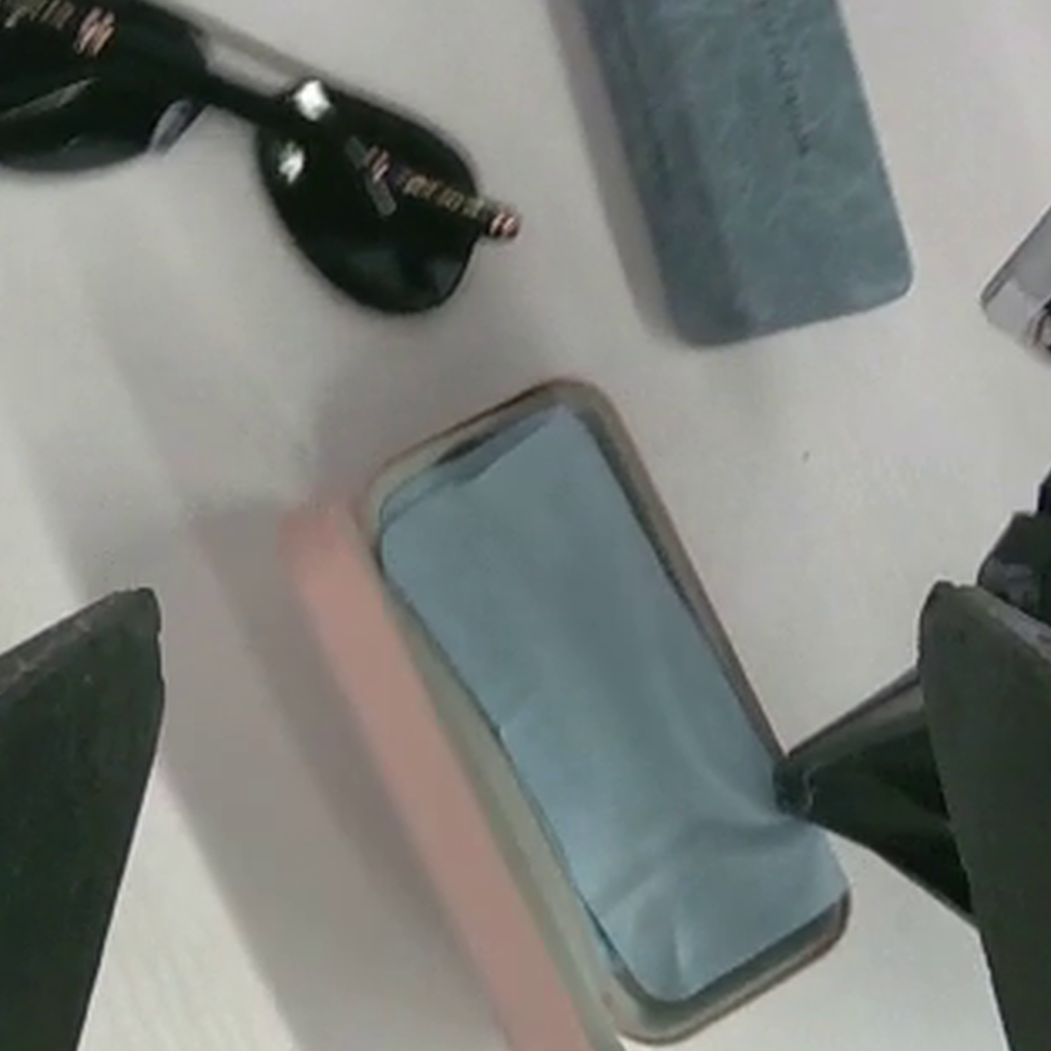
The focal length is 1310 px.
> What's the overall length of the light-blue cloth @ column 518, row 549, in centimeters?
14.3 cm.
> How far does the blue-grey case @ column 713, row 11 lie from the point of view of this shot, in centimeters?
35.5 cm.
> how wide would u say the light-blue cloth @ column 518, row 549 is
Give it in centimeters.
5.6 cm.
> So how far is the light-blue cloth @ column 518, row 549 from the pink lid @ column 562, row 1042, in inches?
4.5 in.
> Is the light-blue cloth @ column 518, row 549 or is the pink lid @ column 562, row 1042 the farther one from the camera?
The light-blue cloth.
